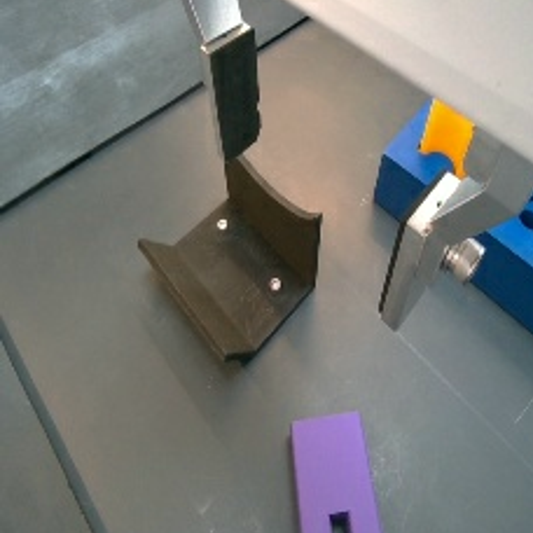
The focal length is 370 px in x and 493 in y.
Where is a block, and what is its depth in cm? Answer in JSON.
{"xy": [333, 480], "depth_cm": 24.9}
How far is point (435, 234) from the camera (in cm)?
10.8
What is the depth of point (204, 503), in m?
0.260
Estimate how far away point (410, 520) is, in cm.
25.7
